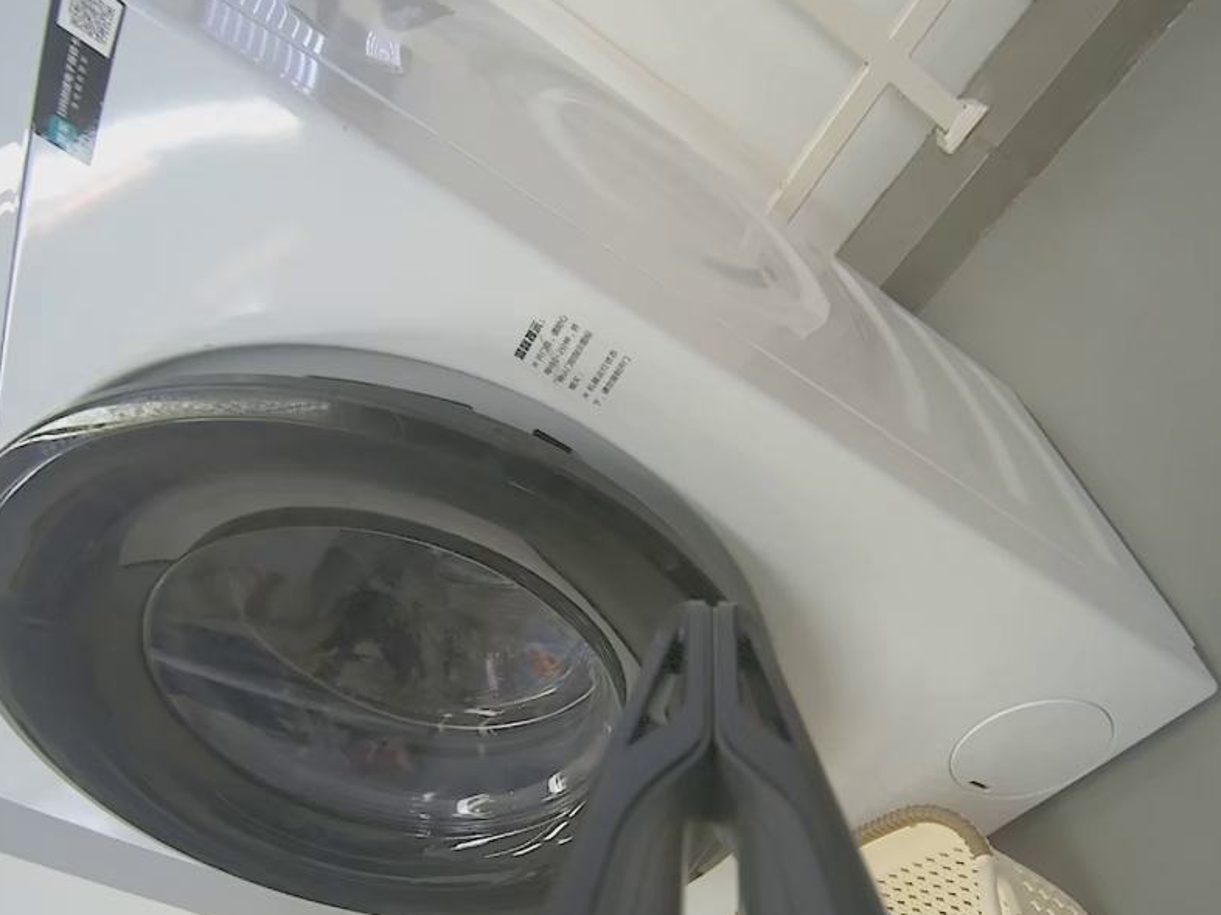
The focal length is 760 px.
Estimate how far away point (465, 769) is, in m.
0.55
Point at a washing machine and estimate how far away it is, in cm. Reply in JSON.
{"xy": [319, 379], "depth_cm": 31.1}
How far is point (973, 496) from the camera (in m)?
0.42
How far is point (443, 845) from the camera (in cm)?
54.1
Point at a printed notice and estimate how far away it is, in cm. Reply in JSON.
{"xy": [560, 348], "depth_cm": 33.0}
